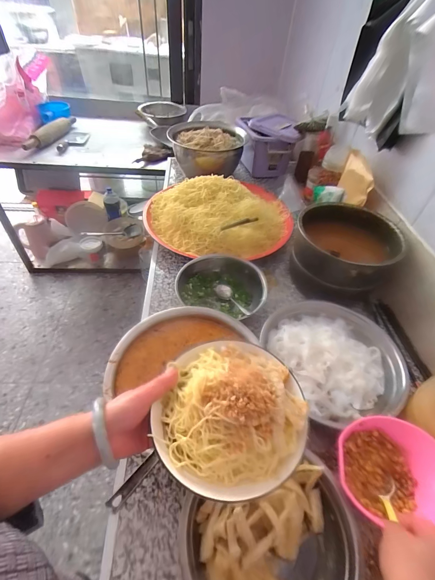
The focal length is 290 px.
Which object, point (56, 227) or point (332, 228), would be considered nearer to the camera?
point (332, 228)

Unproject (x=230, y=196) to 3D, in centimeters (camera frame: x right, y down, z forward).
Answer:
(3.8, -27.1, 82.4)

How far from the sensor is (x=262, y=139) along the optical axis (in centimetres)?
102.3

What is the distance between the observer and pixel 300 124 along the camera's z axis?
40.41 inches

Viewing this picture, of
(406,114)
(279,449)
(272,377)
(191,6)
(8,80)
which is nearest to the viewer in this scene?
(279,449)

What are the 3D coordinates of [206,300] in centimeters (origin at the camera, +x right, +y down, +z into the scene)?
(-2.7, 2.4, 68.1)

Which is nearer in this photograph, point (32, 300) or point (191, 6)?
point (191, 6)

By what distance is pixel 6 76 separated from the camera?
1.489 m

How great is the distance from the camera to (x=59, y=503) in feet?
3.248

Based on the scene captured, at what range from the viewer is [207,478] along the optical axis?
29.0 cm

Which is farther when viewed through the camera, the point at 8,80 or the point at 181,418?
the point at 8,80

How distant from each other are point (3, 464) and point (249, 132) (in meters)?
1.141

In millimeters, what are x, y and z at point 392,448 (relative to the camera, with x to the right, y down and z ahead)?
(254, 231, 415)

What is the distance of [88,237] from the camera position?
1.785 metres

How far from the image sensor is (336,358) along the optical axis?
0.537 meters

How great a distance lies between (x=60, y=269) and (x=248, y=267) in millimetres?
1491

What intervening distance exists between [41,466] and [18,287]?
1706mm

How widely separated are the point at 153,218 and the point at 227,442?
71.2 centimetres

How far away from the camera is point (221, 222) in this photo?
0.762 meters

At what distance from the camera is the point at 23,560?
23.4 cm

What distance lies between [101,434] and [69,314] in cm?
141.9

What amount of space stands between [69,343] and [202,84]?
1.699 metres

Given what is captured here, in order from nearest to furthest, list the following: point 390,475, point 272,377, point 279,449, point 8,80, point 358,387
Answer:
point 279,449 < point 272,377 < point 390,475 < point 358,387 < point 8,80
